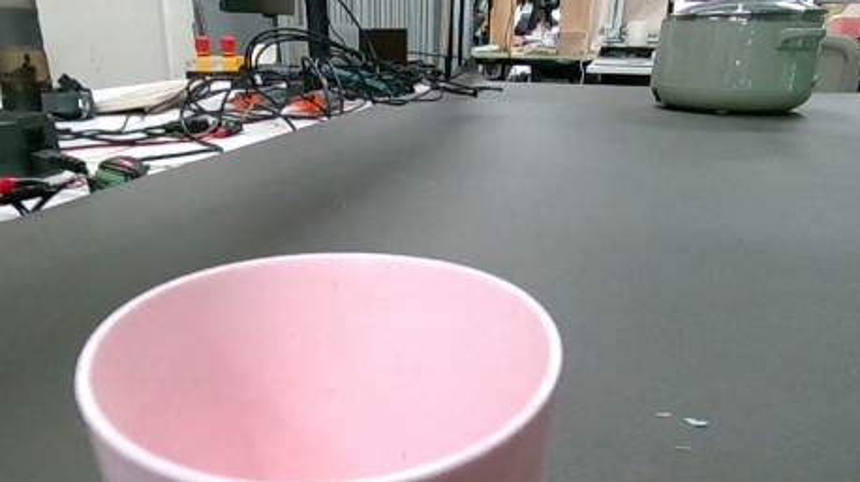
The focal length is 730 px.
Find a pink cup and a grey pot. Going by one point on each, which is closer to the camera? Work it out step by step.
Pink cup: at (318, 426), depth ≈ 14.9 cm
Grey pot: at (735, 53), depth ≈ 106.2 cm
Comparison: 14.9 < 106.2
Answer: pink cup
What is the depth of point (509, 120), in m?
1.018
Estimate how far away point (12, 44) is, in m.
1.074
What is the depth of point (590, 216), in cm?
51.2
